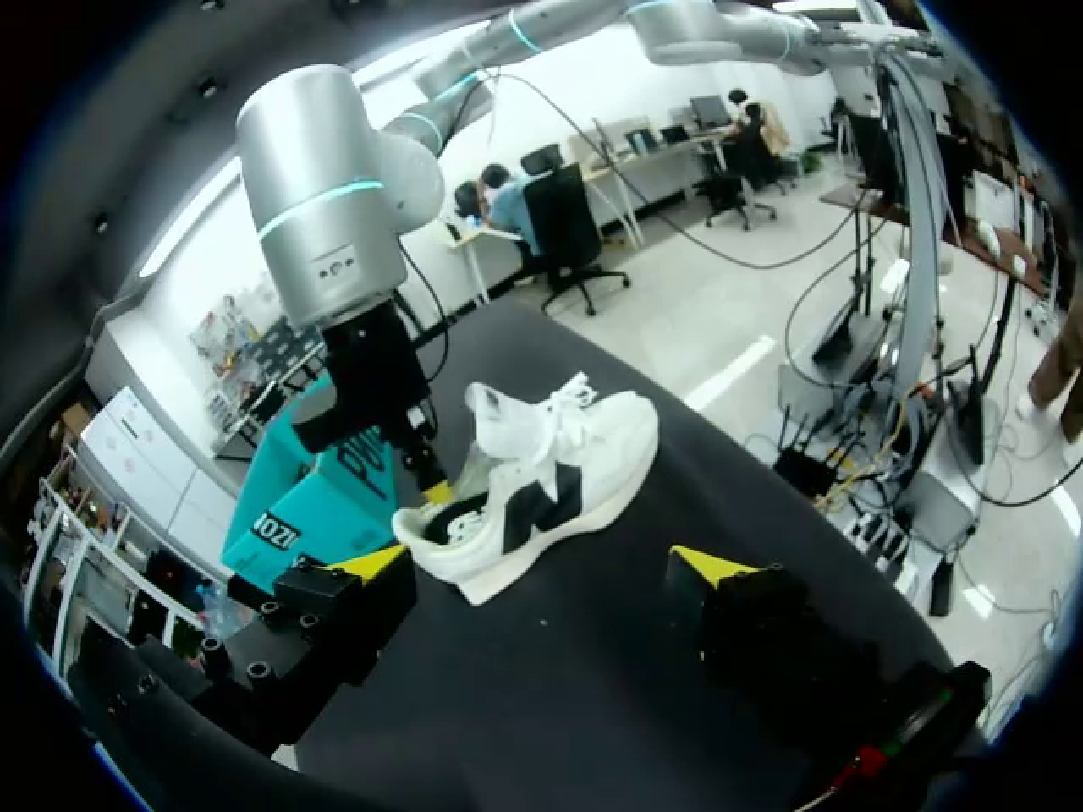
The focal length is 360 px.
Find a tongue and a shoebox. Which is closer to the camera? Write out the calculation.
Tongue: at (505, 422), depth ≈ 29.2 cm
Shoebox: at (325, 506), depth ≈ 38.4 cm
Comparison: 29.2 < 38.4
Closer to the camera: tongue
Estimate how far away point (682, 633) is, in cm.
23.3
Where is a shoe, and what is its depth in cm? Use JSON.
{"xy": [559, 466], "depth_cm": 32.6}
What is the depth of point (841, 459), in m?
0.772
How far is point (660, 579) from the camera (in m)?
0.276
